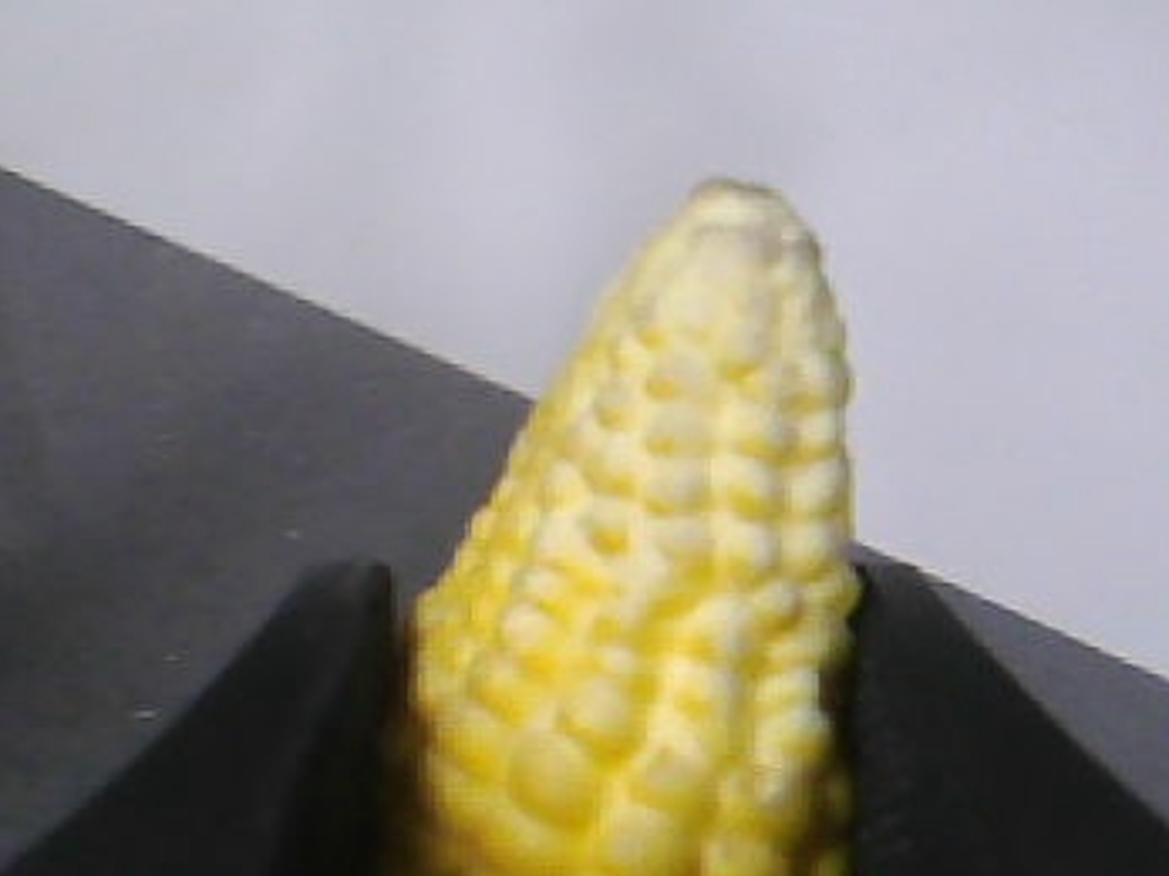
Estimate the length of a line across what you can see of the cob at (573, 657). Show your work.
Real size ≈ 2.9 cm
Edges: (412, 656), (843, 659)
Apparent size = √((843 - 412)² + (659 - 656)²) = 431 px
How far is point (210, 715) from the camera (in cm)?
9.2
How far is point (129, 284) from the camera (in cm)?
96.3
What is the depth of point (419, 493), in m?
0.83
